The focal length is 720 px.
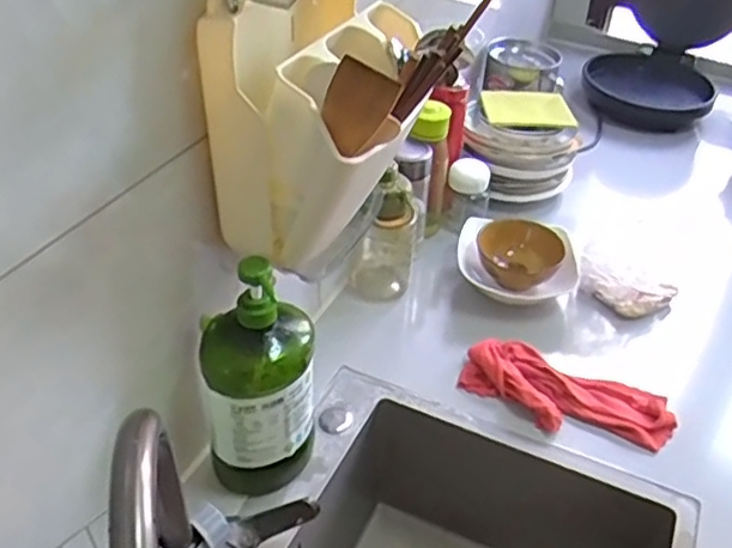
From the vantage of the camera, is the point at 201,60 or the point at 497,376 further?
the point at 497,376

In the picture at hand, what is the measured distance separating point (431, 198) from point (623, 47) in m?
0.86

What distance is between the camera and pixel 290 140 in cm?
57.8

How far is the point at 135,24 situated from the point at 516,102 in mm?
799

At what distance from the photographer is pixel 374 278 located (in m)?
1.05

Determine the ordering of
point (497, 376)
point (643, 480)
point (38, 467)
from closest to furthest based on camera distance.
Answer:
point (38, 467) < point (643, 480) < point (497, 376)

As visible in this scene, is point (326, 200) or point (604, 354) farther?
point (604, 354)

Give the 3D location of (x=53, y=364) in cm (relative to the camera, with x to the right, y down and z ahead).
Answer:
(-23.3, 6.8, 56.3)

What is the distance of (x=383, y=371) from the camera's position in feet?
3.01

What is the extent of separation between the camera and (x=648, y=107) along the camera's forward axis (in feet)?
4.60

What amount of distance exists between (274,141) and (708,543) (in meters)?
1.06

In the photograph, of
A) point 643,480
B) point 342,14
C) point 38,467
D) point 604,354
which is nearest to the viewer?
point 38,467

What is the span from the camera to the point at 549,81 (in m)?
1.25

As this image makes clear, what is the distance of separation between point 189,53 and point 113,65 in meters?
0.07

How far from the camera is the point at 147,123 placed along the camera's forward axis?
1.893ft

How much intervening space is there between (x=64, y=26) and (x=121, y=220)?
0.17m

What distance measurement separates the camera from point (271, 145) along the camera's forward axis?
0.59 meters

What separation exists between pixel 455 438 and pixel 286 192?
40.7cm

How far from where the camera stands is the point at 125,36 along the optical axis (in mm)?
520

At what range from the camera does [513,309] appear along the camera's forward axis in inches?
40.31

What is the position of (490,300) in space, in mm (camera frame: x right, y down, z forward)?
(179, 39, 1025)

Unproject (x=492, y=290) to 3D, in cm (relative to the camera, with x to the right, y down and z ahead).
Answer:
(18.0, 2.3, 101.3)

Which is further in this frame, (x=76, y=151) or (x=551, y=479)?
(x=551, y=479)
